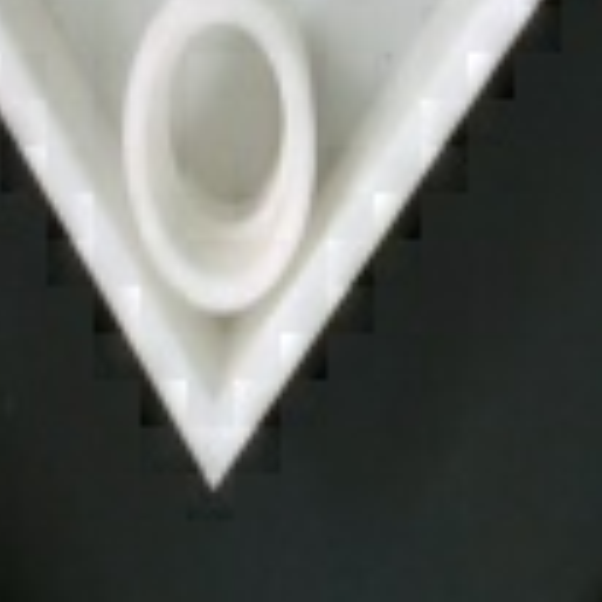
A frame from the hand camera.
Find a round socket. Give the pixel, then the depth in m. It may not be in the frame, in which case answer 'not visible'.
column 225, row 137, 0.183 metres
